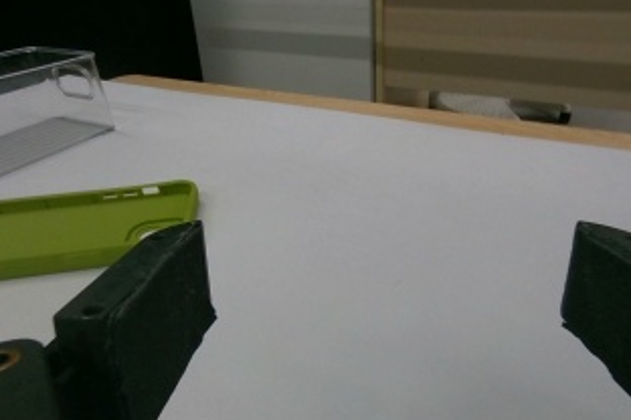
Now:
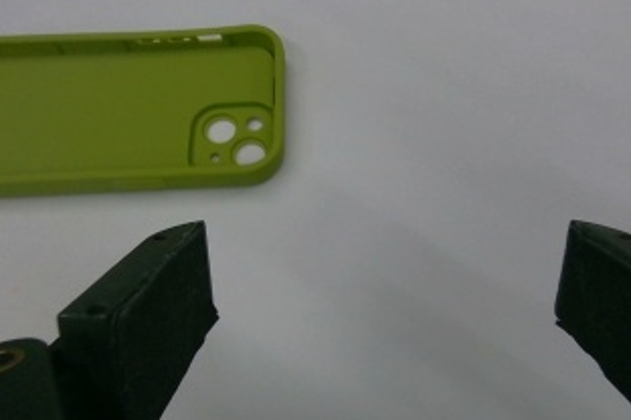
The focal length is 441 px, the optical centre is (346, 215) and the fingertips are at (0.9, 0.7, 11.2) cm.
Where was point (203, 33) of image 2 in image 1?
[146, 186]
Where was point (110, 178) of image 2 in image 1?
[63, 257]
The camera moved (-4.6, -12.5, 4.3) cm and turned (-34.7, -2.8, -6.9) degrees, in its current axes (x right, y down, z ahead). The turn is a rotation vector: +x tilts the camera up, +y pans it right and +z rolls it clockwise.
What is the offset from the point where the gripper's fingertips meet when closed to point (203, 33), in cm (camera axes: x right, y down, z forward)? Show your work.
Same point in image 1: (146, 186)
Lens distortion: small
Without the rotation = (146, 186) rotated by (34.7, 2.8, 6.9) degrees = (143, -163)
Disparity in y = -163 − 33 = -196 px
Pixels from centre = -163 − 215 = -378 px
Depth = (focal length × move down − pixels from centre × move ahead) / disparity = (441 × (-12.5) − (-378) × 4.3) / (-196) = (-5512.5 − (-1625.4)) / (-196) = -3887.1 / (-196) = 19.8 cm
Right of the camera ≈ -6.5 cm
Down from the camera ≈ -8.3 cm
Offset = (right, down, depth) − fingertips = (-6.5, -8.3, 19.8) − (0.9, 0.7, 11.2) = (-7.4, -9.0, 8.6) cm
Between the fingers? no
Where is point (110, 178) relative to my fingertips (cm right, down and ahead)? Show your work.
Same point in image 1: (63, 257)
Lens distortion: small
Without the rotation = (63, 257) rotated by (34.7, 2.8, 6.9) degrees = (64, -69)
Disparity in y = -69 − 178 = -247 px
Pixels from centre = -69 − 215 = -284 px
Depth = (focal length × move down − pixels from centre × move ahead) / disparity = (441 × (-12.5) − (-284) × 4.3) / (-247) = (-5512.5 − (-1221.2)) / (-247) = -4291.3 / (-247) = 17.4 cm
Right of the camera = (x − centre x) × depth / focal length = (110 − 346) × 17.4 / 441 = -9.3 cm
Down from the camera = (y − centre y) × depth / focal length = (178 − 215) × 17.4 / 441 = -1.5 cm
Offset = (right, down, depth) − fingertips = (-9.3, -1.5, 17.4) − (0.9, 0.7, 11.2) = (-10.2, -2.2, 6.2) cm
Between the fingers? no
